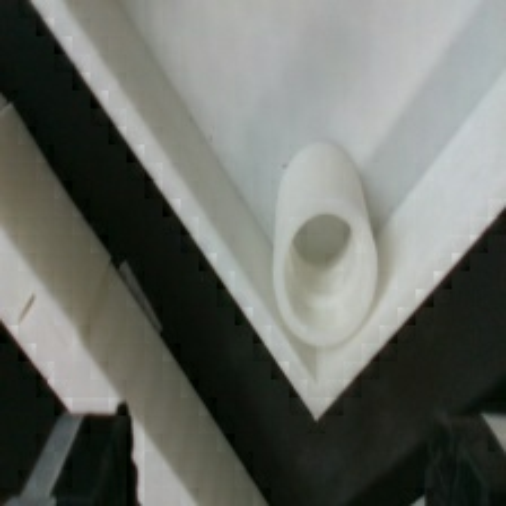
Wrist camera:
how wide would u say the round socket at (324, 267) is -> 3cm, roughly.
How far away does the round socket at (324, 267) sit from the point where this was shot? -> It's 13cm away.
